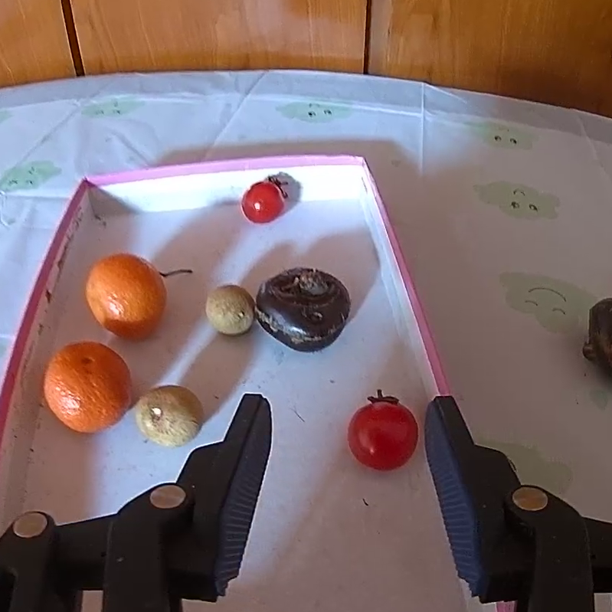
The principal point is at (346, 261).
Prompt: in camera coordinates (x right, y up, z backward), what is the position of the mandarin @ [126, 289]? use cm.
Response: (-9.9, -0.3, -19.6)

